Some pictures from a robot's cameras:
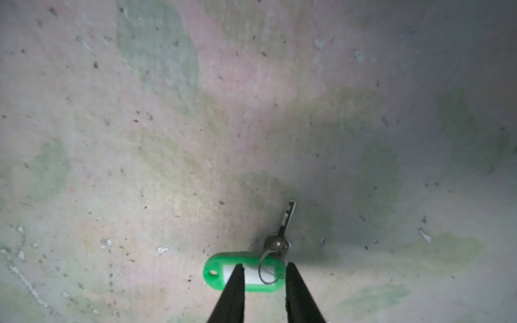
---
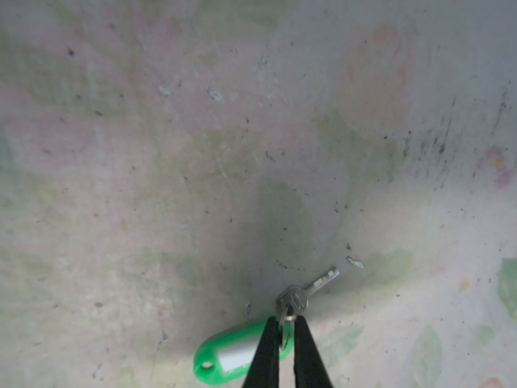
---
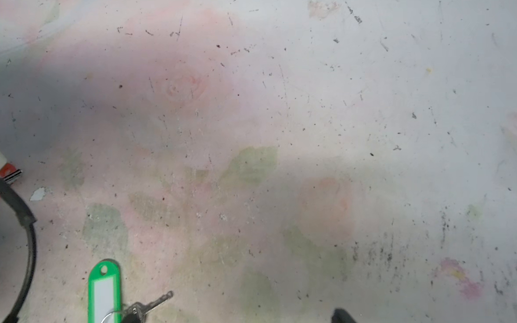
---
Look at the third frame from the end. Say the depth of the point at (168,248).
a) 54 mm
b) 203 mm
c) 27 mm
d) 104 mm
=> d
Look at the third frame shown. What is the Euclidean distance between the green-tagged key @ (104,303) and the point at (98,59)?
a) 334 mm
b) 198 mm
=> b
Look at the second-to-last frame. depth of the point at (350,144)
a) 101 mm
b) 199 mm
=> a
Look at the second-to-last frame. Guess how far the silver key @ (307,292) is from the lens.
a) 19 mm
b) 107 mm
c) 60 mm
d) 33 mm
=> b
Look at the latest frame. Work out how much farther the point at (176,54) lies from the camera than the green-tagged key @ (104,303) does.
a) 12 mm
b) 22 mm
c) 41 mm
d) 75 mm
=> d
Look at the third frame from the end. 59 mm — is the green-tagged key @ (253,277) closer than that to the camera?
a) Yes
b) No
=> b
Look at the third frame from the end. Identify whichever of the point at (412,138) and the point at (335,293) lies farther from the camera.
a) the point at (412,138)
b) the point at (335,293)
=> b
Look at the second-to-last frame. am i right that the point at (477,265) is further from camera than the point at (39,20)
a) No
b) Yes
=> b
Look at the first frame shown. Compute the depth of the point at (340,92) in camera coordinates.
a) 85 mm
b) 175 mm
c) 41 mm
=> a
